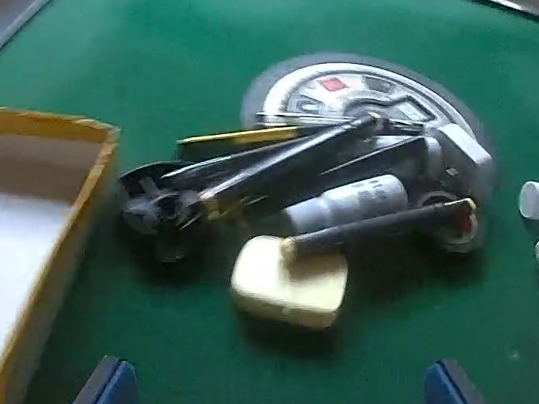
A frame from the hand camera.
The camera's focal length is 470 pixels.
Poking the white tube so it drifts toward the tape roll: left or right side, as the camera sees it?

left

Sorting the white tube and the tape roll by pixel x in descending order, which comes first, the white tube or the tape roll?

the tape roll

